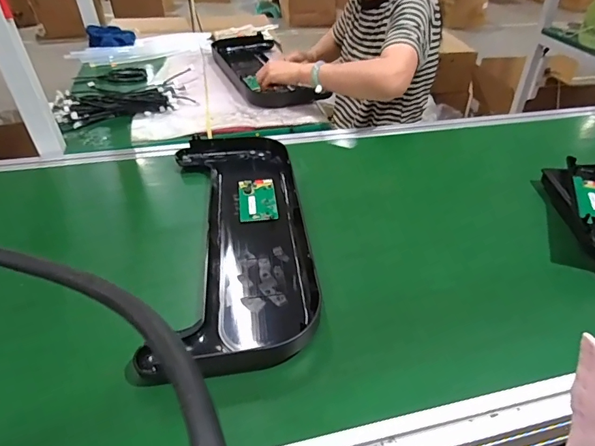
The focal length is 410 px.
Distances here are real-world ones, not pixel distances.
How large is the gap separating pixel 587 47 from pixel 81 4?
182.6 cm

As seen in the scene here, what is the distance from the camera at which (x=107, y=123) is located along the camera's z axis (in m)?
0.958

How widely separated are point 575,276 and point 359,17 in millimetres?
835

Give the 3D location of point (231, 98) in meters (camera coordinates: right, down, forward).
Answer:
(-0.161, -0.307, 1.027)

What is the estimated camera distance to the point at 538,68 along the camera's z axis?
179.6 cm

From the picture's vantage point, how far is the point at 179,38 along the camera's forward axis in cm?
140.8

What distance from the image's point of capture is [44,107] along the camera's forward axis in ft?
2.635

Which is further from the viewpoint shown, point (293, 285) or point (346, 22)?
point (346, 22)

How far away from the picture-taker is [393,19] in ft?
3.013

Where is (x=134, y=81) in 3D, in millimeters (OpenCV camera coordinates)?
(-457, -399, 1196)

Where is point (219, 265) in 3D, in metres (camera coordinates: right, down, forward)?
(-0.108, 0.059, 0.582)

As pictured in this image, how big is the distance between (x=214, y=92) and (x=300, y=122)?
246 millimetres

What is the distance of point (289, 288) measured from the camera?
562mm

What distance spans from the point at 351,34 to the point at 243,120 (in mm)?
442

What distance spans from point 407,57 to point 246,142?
15.15 inches

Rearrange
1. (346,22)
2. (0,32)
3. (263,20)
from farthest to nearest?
1. (263,20)
2. (346,22)
3. (0,32)

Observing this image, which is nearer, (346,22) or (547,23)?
(346,22)

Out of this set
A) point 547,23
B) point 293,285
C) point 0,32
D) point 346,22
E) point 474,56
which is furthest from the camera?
point 474,56

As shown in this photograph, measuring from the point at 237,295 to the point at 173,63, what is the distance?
3.199ft

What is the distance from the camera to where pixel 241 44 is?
4.277 ft

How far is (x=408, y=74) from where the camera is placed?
0.864 meters

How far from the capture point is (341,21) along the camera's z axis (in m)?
1.208

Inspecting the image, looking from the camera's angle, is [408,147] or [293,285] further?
[408,147]
